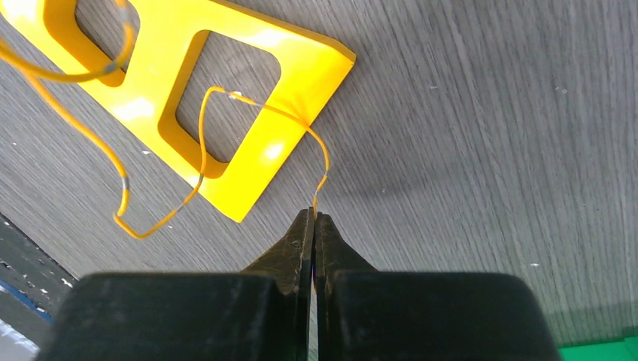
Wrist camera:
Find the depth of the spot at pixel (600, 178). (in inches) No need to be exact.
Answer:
6 inches
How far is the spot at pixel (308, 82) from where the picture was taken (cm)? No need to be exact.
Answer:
12 centimeters
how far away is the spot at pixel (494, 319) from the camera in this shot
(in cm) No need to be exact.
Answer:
3 centimeters
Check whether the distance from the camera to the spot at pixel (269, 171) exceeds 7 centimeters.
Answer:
Yes
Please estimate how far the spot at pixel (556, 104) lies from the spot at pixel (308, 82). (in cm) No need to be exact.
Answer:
10 centimeters
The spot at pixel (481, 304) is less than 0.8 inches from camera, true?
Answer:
No
